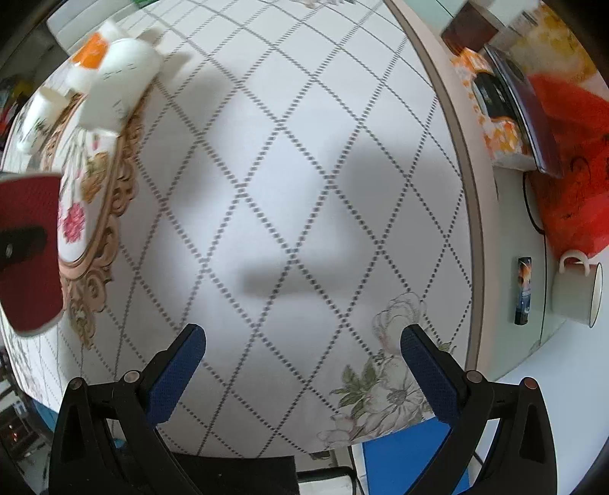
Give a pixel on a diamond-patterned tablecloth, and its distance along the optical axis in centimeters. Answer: (286, 190), 14.7 cm
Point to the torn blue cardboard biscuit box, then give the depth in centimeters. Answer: I can't see the torn blue cardboard biscuit box here.
